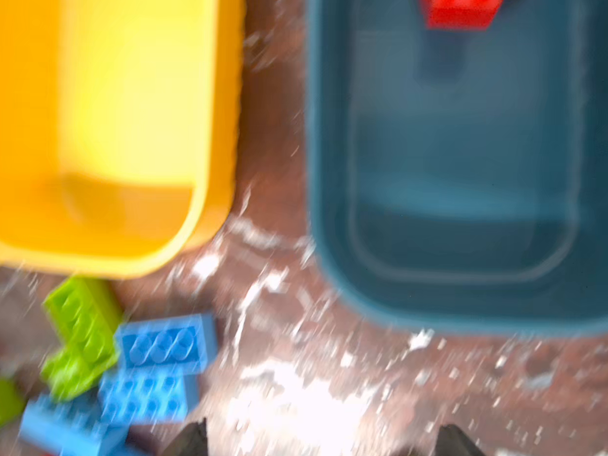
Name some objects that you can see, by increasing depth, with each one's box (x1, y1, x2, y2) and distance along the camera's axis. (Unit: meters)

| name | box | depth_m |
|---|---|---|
| blue toy brick | [115, 314, 218, 375] | 0.230 |
| blue toy brick | [99, 370, 199, 425] | 0.238 |
| green toy brick | [44, 276, 122, 353] | 0.240 |
| green toy brick | [41, 341, 118, 401] | 0.243 |

